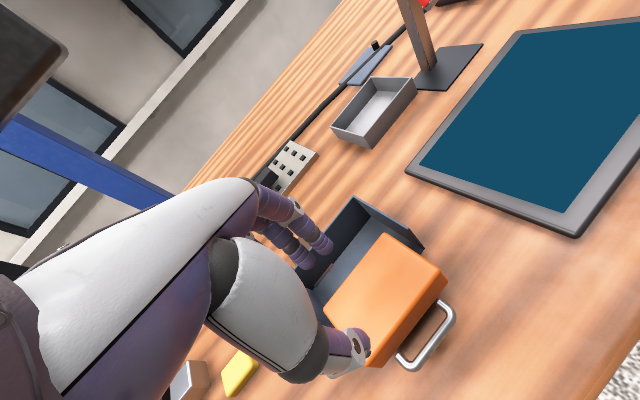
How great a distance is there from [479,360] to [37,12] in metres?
3.050

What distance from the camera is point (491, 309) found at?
0.221 meters

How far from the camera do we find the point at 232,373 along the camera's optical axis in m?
0.330

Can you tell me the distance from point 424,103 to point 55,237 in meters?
3.328

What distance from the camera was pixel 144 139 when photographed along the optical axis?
236.6cm

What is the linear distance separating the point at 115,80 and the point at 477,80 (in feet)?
9.156

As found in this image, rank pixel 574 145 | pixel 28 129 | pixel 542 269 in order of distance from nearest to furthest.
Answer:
pixel 542 269
pixel 574 145
pixel 28 129

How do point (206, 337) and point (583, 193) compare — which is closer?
point (583, 193)

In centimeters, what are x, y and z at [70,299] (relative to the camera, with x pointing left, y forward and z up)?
(4.6, 4.5, -1.8)

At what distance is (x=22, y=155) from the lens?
137.6 centimetres

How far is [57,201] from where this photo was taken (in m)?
2.137

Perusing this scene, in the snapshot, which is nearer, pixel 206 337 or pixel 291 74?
pixel 206 337

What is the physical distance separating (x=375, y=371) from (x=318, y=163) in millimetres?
352

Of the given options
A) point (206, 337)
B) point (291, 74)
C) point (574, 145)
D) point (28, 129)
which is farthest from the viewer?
point (28, 129)

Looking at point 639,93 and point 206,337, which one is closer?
point 639,93

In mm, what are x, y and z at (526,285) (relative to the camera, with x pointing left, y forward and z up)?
(-184, 215, -76)

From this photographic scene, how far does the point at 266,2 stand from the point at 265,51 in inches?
16.96

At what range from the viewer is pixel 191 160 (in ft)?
8.728

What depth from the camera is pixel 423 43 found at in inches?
15.42

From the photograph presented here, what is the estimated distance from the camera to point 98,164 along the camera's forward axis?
1571mm

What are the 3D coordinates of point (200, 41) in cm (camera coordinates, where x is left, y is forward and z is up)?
(107.7, 218.1, 142.8)

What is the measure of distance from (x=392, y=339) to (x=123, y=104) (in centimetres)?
287.1

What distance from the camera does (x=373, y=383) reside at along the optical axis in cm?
24.5
